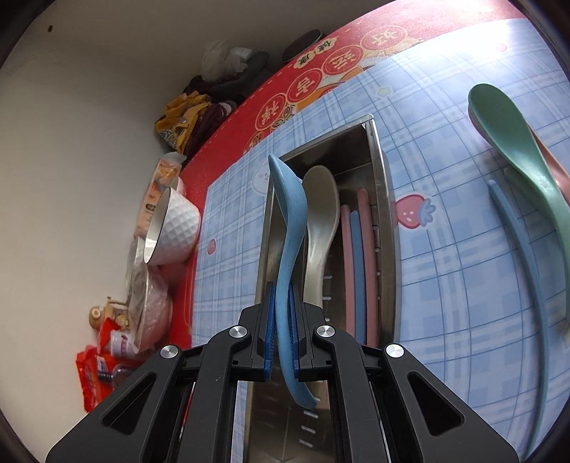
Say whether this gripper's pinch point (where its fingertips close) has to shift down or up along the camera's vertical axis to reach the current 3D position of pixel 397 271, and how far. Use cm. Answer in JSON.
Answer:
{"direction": "up", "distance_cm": 1.9}

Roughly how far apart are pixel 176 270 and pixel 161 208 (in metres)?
0.132

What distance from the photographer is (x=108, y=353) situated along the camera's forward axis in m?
0.353

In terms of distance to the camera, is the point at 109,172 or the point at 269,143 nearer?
the point at 269,143

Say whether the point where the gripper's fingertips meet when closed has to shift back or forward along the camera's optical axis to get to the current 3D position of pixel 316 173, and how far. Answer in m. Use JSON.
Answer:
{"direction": "forward", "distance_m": 0.037}

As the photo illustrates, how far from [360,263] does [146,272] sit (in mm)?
357

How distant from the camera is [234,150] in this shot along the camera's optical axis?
1.197 ft

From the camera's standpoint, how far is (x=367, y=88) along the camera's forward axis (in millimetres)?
180

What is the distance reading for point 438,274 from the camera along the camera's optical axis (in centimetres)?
10.3

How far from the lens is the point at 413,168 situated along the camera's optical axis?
0.427ft

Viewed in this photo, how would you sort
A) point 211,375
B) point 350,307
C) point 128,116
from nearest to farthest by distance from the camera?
point 211,375
point 350,307
point 128,116

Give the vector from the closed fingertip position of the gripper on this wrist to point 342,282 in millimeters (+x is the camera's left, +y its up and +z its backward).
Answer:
(-42, 4, -19)

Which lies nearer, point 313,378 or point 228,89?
point 313,378

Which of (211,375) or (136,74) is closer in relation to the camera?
(211,375)

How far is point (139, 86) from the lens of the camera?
0.735 meters

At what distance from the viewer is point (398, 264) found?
0.341 ft

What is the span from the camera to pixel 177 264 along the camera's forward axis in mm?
418

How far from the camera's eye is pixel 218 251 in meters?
0.294

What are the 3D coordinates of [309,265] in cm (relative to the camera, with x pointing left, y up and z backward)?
(-1.9, -2.0, -15.0)

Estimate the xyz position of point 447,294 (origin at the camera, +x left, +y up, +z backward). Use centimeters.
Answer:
(-9.4, -3.2, -9.5)

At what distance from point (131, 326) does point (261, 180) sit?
413 millimetres

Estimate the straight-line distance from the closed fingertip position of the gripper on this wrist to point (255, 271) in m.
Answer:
0.096

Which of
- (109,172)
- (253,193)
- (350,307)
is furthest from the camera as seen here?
(109,172)

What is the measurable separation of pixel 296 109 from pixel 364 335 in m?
0.275

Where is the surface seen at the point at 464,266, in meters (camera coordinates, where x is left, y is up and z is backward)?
(-0.104, -0.017, -0.091)

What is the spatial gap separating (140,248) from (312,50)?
22.93 inches

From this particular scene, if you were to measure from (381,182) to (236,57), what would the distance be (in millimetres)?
914
